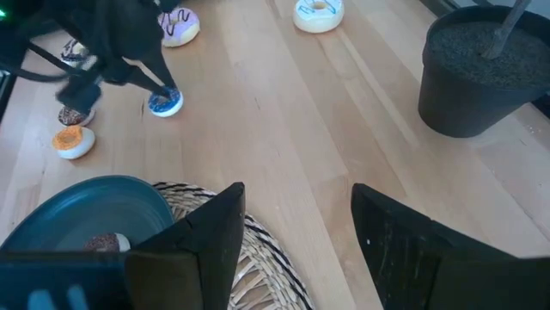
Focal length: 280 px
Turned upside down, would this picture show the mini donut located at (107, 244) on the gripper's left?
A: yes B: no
B

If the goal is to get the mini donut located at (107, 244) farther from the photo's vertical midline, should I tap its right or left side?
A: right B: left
A

